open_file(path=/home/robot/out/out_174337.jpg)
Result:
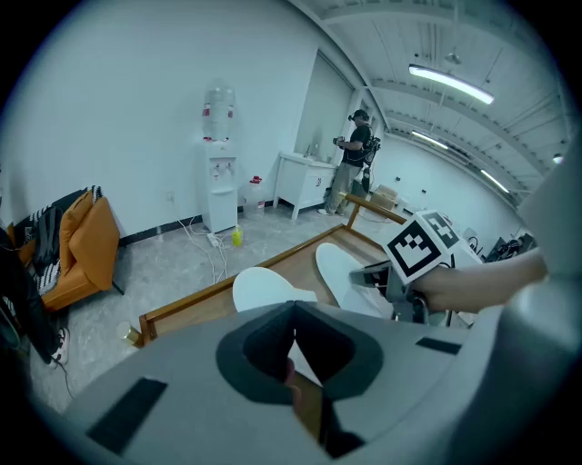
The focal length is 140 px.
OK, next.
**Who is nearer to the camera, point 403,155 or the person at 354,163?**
The person at 354,163.

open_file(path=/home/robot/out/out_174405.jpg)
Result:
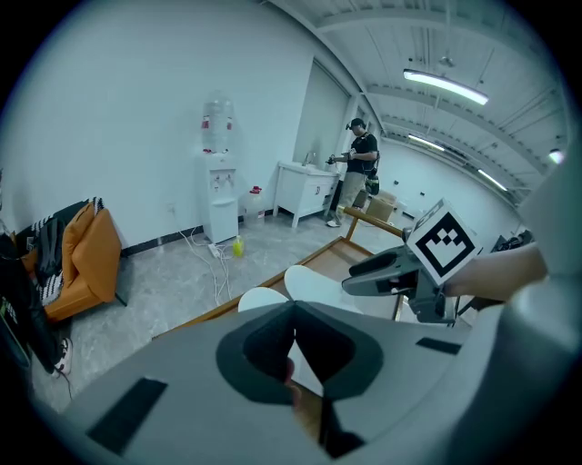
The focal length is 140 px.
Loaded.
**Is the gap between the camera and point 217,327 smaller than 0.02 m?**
No.

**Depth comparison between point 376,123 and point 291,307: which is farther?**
Point 376,123.

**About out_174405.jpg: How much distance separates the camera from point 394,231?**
0.4 m.

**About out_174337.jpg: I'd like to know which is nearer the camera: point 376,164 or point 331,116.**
Point 331,116.

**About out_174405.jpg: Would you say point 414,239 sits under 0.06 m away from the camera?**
No.

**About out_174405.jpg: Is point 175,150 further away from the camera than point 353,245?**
Yes.

